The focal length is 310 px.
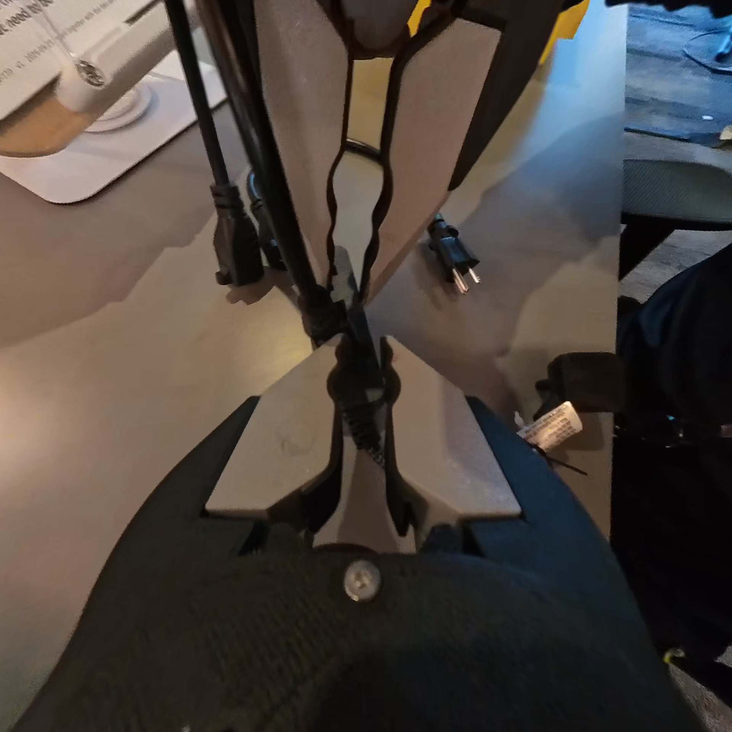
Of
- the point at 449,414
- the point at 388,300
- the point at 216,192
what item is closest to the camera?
the point at 449,414

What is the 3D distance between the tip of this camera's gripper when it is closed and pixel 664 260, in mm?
1660

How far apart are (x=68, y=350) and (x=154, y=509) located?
0.743 feet

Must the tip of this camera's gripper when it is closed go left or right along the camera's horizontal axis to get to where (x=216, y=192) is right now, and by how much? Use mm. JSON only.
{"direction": "left", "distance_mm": 91}

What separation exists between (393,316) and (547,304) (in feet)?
0.393

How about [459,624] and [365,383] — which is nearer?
[459,624]

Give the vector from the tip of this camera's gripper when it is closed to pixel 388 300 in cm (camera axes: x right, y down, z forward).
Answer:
(1.8, -3.6, 8.3)

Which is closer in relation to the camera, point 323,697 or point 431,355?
point 323,697

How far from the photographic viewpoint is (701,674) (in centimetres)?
33.6

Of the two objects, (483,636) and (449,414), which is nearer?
(483,636)

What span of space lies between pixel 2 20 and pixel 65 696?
0.972 feet

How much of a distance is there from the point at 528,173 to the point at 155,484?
1.284ft

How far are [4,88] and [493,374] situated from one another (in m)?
0.323

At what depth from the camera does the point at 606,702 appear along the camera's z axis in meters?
0.039

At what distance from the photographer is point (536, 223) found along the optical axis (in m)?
0.266

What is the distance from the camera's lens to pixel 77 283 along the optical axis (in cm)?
23.5

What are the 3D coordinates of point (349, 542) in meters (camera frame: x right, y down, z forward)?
(-0.009, 0.100, 0.175)

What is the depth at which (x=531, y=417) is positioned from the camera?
0.667 ft

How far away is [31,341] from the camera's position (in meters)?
0.217

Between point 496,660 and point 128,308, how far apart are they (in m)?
0.282

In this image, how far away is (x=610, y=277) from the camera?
24.6 cm

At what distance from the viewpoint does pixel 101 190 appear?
0.272m

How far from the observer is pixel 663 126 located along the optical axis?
5.016 ft

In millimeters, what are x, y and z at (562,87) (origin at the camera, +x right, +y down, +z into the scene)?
(218, -309, 340)

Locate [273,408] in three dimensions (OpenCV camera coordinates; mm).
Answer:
(-27, 13, 90)

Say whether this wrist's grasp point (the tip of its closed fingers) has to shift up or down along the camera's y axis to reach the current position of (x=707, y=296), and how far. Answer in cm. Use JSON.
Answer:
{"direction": "up", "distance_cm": 4.7}

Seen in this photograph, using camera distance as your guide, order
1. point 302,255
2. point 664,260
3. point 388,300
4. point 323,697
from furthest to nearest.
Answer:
point 664,260 → point 388,300 → point 302,255 → point 323,697
